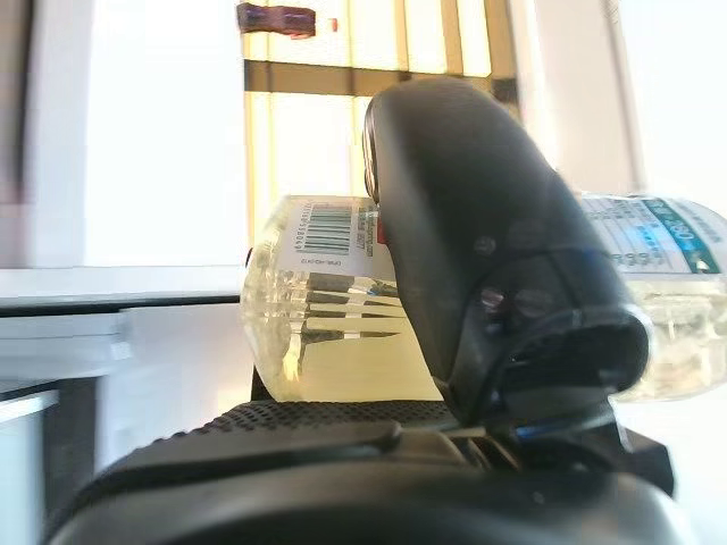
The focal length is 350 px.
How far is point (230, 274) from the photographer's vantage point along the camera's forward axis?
0.275 m

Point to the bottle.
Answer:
(331, 319)

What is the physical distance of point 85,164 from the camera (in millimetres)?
270
